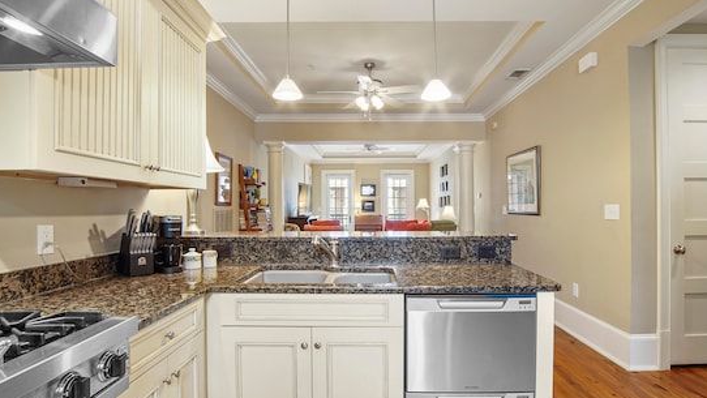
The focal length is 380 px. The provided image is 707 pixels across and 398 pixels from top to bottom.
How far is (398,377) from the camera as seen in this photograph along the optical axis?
1.68 m

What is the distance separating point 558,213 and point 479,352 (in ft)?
8.50

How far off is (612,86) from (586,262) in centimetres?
147

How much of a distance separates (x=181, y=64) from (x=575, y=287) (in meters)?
3.57

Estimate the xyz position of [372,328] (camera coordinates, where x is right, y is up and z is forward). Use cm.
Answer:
(9, -58, 170)

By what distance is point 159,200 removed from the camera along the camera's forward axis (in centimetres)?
250

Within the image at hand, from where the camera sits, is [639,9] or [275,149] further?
[275,149]

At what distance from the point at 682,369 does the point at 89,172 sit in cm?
385

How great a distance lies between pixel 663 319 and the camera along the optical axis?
8.82ft

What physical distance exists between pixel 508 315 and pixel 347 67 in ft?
11.9

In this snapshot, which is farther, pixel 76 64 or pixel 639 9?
pixel 639 9

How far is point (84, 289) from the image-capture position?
1.73 metres

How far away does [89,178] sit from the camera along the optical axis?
5.29 feet

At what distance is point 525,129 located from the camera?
14.9ft

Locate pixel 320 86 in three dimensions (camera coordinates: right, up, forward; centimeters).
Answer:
(-45, 153, 529)

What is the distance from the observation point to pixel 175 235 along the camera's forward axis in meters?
2.28

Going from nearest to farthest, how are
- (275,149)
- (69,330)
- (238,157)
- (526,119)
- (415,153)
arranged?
1. (69,330)
2. (526,119)
3. (238,157)
4. (275,149)
5. (415,153)

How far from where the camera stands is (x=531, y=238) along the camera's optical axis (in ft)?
14.3

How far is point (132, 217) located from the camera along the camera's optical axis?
2.08 metres

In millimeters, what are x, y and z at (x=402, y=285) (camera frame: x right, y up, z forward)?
(224, -390, 1723)

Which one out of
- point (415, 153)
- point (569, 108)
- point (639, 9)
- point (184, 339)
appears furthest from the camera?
point (415, 153)

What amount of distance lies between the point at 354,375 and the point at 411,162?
33.6ft
